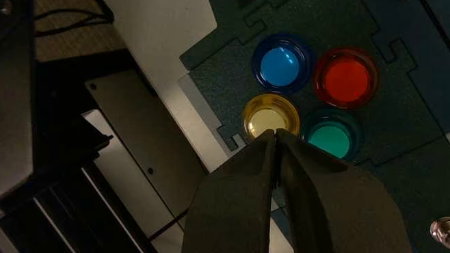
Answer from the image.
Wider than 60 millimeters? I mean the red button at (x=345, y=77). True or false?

False

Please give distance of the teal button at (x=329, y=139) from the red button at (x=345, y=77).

33 millimeters

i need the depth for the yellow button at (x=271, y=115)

157 millimeters

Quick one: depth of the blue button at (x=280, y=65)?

148 millimeters

